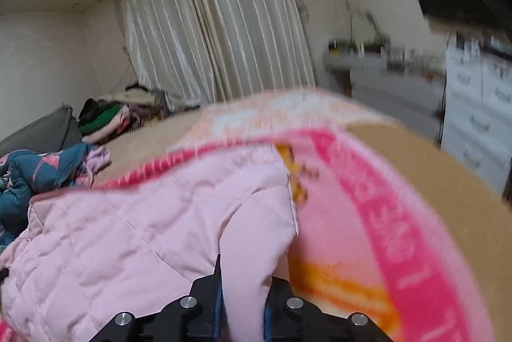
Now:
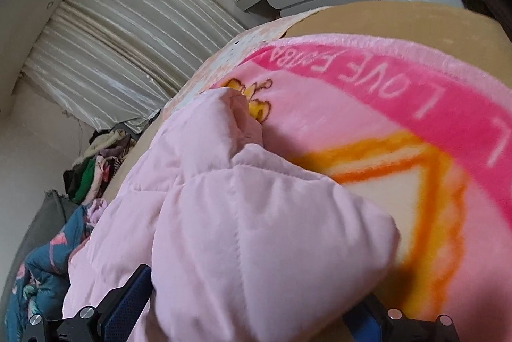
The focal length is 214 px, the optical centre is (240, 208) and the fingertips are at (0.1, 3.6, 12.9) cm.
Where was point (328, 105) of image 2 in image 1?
[348, 232]
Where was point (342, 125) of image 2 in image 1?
[348, 257]
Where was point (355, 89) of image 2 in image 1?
[374, 232]
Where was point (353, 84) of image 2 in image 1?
[375, 226]
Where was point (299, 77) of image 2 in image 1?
[340, 189]
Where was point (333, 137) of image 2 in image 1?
[337, 262]
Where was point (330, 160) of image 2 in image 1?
[327, 280]
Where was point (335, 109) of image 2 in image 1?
[351, 240]
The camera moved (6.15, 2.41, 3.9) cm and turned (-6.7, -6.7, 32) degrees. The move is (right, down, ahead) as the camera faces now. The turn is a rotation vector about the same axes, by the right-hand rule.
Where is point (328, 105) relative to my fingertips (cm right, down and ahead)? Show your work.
Same point in image 1: (348, 232)
Lens distortion: large, but it has little effect on this depth
With the camera's turn undone = (348, 232) rotated by (6.7, 6.7, -32) degrees = (371, 136)
Shift in x = 371 - 328 = 43 px
Pixels from centre = 371 - 240 = 131 px
Depth = (focal length · move right - pixels from centre · move ahead) / shift = (214 · 6.15 - 131 · 3.9) / 43 = (1316.1 - 510.9) / 43 = 805.2 / 43 = 18.7 cm
Right of the camera ≈ 9.0 cm
Down from the camera ≈ -10.5 cm
Offset = (right, down, depth) - fingertips = (9.0, -10.5, 18.7) - (0.1, 3.6, 12.9) = (8.9, -14.1, 5.8) cm
Between the fingers? no
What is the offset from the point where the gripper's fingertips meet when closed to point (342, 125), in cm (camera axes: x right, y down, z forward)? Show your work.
Same point in image 1: (348, 257)
Lens distortion: too large to triangulate
Depth ≈ 15.9 cm
Right of the camera ≈ 8.7 cm
Down from the camera ≈ -7.1 cm
Offset = (right, down, depth) - fingertips = (8.7, -7.1, 15.9) - (0.1, 3.6, 12.9) = (8.6, -10.7, 3.0) cm
Between the fingers? no
